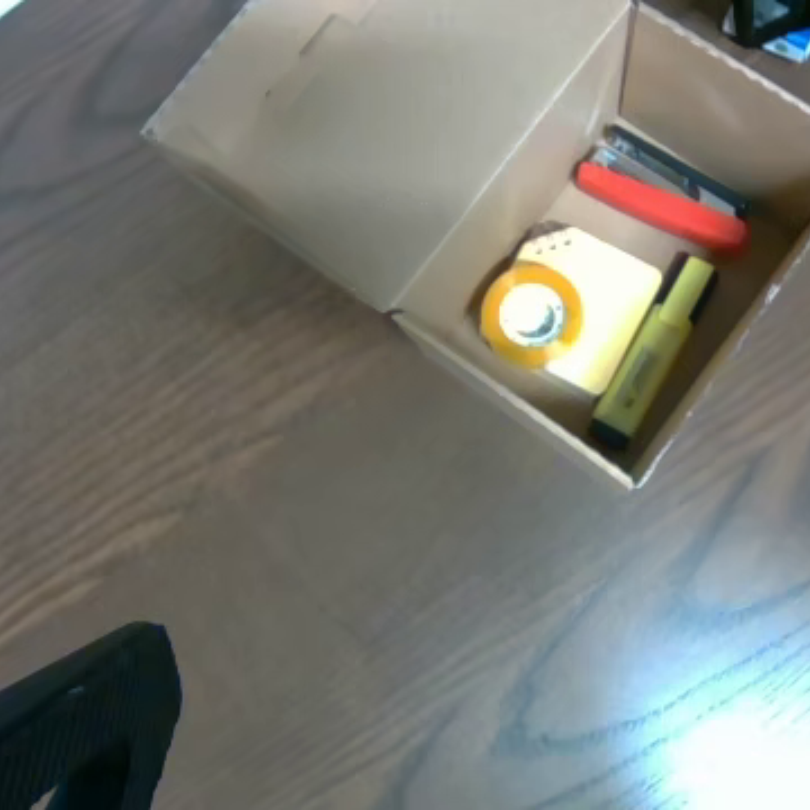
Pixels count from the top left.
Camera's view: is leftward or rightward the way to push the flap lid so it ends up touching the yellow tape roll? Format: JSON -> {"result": "rightward"}
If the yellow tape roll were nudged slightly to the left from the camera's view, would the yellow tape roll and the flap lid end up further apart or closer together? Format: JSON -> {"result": "closer together"}
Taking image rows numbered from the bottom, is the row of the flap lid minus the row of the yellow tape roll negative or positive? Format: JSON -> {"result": "positive"}
